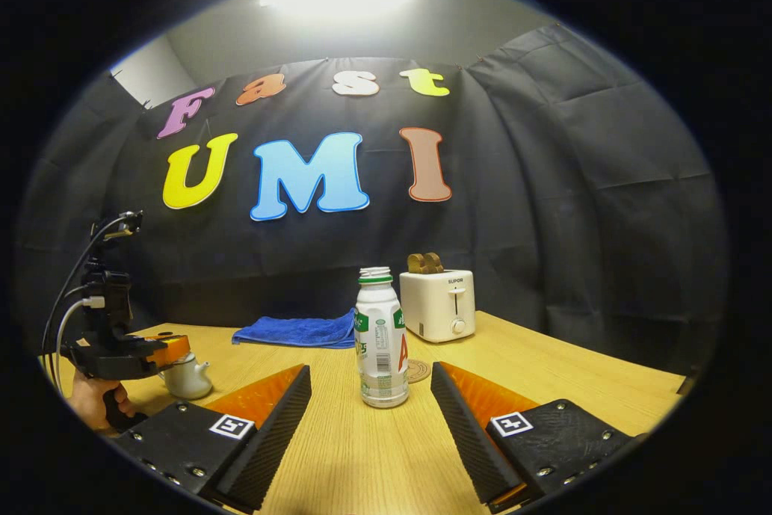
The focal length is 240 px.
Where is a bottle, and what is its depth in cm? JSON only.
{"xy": [380, 320], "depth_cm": 24.4}
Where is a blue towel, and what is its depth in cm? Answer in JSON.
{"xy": [306, 332], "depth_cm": 51.8}
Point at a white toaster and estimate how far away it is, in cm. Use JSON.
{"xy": [436, 297], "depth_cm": 44.2}
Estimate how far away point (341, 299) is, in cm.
66.6
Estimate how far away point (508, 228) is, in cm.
64.1
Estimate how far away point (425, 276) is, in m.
0.464
